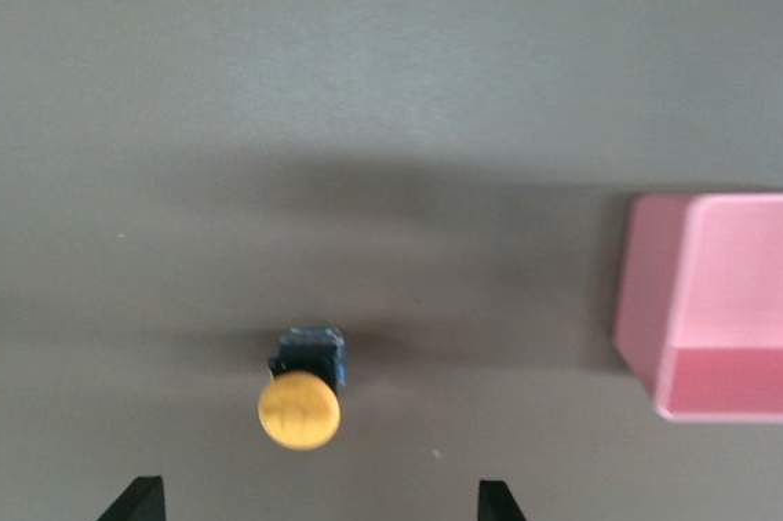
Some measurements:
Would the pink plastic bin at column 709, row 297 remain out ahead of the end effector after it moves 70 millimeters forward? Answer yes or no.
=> Yes.
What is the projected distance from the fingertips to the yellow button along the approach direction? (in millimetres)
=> 90
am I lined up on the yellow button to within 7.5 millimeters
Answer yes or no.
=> No.
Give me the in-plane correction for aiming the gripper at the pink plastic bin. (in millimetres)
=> 216 right, then 44 up
